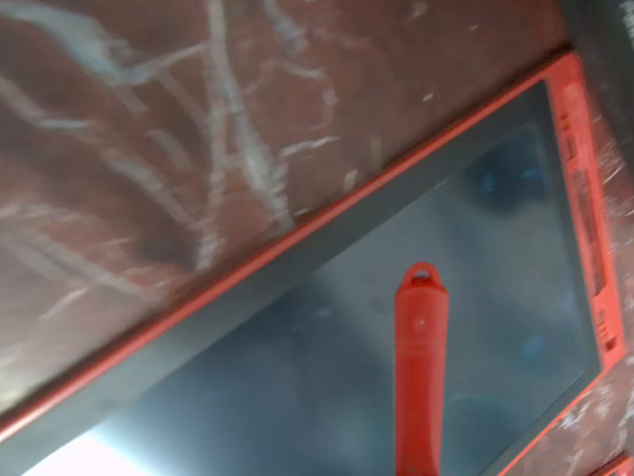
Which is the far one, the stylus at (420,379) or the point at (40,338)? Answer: point at (40,338)
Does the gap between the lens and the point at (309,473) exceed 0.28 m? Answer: No.
